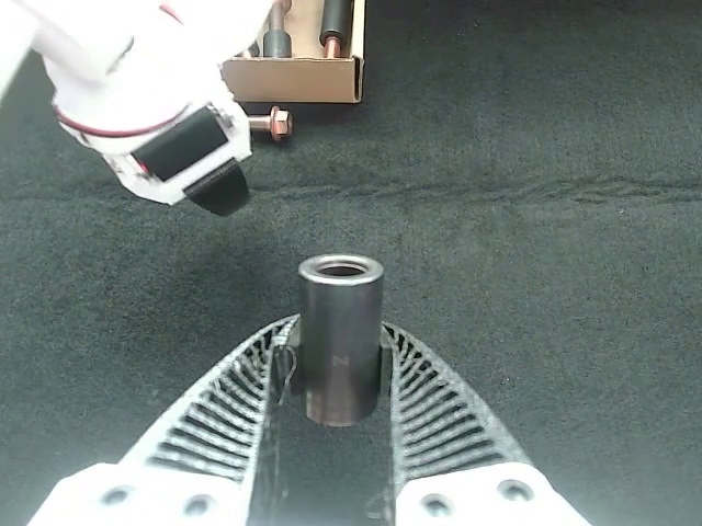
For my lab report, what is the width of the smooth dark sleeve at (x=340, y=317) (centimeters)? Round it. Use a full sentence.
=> To fit around the smooth dark sleeve at (x=340, y=317), the fingers should spread 2 centimeters.
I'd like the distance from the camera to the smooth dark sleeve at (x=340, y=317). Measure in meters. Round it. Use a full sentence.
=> The distance between the lens and the smooth dark sleeve at (x=340, y=317) is 0.11 meters.
